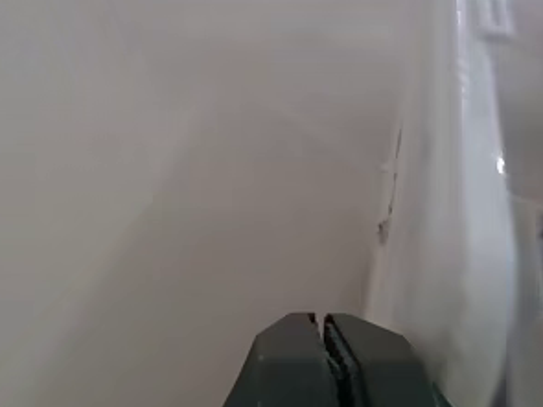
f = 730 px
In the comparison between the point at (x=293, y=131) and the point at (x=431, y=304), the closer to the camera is the point at (x=431, y=304).
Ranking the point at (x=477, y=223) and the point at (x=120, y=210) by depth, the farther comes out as the point at (x=120, y=210).
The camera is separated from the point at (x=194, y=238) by 21.5 centimeters.
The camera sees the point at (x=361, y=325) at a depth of 9.0 centimeters.
